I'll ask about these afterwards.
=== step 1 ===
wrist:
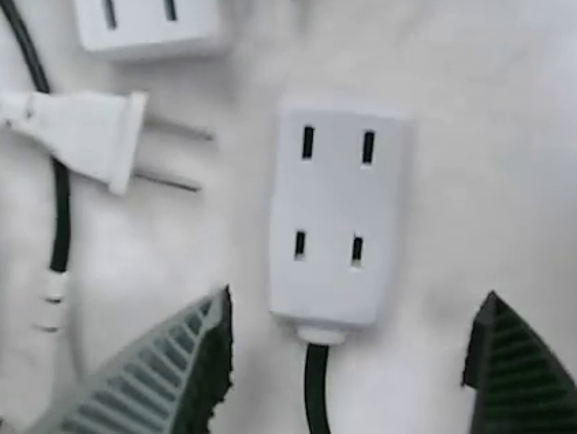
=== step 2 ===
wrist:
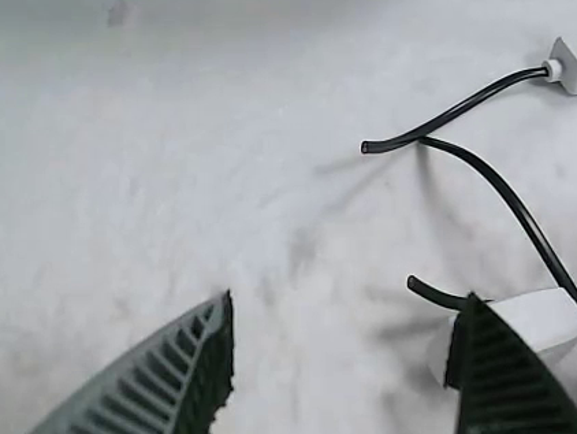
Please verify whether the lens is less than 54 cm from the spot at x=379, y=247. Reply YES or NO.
YES
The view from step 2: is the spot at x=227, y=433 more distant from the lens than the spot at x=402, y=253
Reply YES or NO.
NO
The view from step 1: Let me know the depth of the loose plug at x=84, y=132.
12.6 cm.
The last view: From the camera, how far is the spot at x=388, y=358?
I'd estimate 21.1 cm.
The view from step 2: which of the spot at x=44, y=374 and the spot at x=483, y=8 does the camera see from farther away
The spot at x=483, y=8 is deeper.
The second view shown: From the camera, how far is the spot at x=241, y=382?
About 20.6 cm from the camera.
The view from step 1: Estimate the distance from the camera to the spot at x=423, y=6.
Roughly 12.4 cm.
